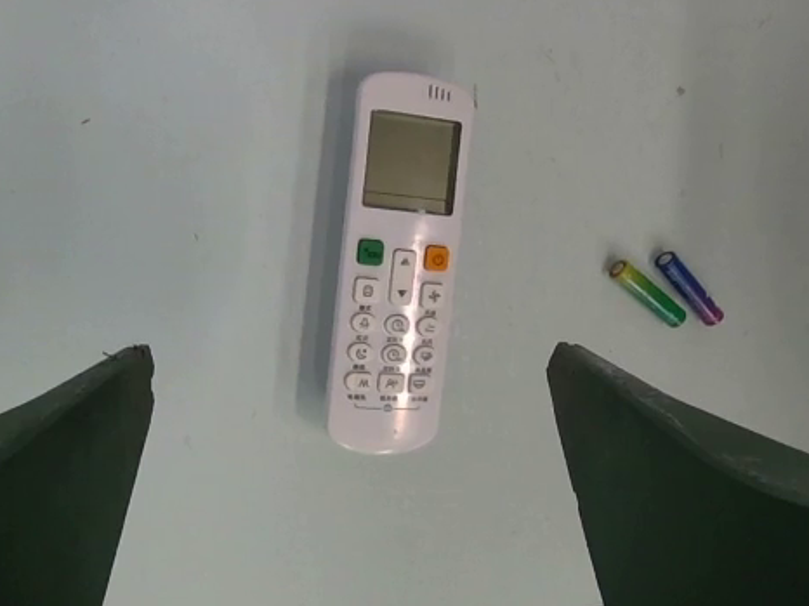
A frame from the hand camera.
Need the white remote control at x=412, y=136's length. (Unit: m) Use a full sentence.
Tip to tip, the white remote control at x=412, y=136 measures about 0.140 metres.
The white remote control at x=412, y=136 less wide than 0.084 metres?
Yes.
Of the green battery at x=639, y=287 and the white remote control at x=412, y=136, which has the smaller depth? Use a full sentence.
Of the white remote control at x=412, y=136 and the green battery at x=639, y=287, the one nearer the lens is the white remote control.
